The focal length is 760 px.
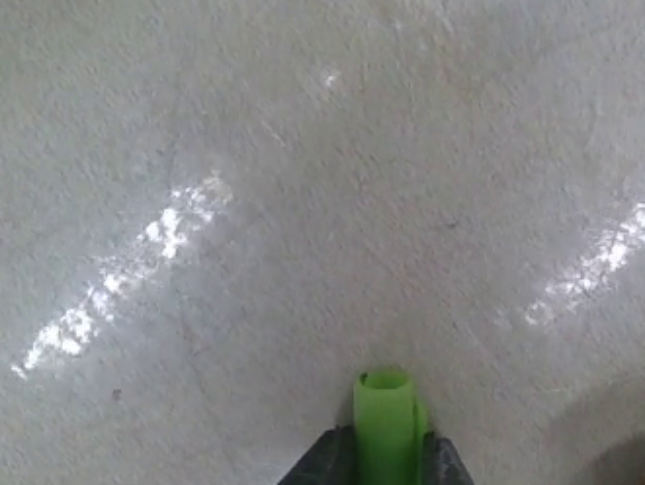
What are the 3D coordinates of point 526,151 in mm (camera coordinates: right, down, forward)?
(35, -16, 130)

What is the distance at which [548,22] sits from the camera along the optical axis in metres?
0.125

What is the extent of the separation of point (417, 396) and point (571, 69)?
66mm

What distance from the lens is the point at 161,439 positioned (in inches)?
6.00

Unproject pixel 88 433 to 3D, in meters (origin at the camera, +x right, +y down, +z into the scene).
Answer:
(-0.045, 0.038, 0.154)

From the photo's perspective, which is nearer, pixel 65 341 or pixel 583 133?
pixel 583 133

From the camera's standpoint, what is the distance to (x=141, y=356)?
0.148m

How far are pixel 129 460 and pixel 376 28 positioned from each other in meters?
0.095

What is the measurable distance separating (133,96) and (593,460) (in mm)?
109

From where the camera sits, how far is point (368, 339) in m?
0.142

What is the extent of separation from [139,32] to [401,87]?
43 mm

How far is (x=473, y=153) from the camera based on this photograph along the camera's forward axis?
132 mm

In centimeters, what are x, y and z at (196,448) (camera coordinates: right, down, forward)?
(-2.5, 4.1, 15.2)

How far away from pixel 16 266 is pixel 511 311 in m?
0.090

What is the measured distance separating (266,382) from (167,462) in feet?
0.090

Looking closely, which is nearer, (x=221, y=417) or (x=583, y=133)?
(x=583, y=133)

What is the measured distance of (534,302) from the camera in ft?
0.450

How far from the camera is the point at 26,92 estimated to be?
13.7 centimetres

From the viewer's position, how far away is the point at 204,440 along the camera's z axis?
0.497 ft

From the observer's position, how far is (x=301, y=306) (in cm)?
14.2
